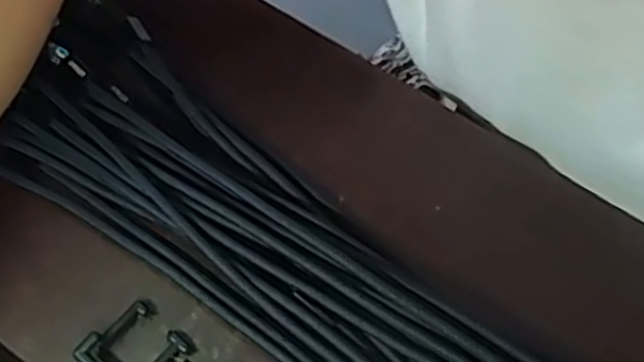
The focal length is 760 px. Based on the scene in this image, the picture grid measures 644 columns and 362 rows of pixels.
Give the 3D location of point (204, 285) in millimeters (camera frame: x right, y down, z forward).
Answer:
(-44, 40, 281)

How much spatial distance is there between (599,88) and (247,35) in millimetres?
169

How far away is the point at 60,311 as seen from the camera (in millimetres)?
278

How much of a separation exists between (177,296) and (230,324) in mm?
24

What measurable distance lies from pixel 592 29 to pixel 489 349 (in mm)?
104

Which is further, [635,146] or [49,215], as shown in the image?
[49,215]

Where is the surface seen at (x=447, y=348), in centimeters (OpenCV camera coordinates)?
(4.1, 5.6, 25.9)

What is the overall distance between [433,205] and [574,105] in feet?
0.222

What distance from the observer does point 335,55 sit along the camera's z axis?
1.172 feet

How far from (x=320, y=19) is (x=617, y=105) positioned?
0.432 m

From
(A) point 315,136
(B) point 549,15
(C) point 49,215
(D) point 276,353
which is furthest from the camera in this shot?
(A) point 315,136

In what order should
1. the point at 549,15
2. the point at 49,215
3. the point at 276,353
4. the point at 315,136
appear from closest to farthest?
the point at 549,15 → the point at 276,353 → the point at 49,215 → the point at 315,136

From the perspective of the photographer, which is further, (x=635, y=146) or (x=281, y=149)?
(x=281, y=149)

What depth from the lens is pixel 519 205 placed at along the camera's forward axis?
12.21 inches

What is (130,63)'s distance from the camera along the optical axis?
33.4cm

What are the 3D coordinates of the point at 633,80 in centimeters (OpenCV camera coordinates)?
(8.8, -2.8, 24.0)

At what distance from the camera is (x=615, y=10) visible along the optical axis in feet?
0.743

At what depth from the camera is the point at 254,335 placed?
270 mm

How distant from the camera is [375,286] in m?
0.269

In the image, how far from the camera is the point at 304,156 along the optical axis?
0.325 metres

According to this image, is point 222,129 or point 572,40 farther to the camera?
point 222,129

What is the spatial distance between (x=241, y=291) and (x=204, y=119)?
0.077 m

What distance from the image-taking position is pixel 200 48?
0.356 meters
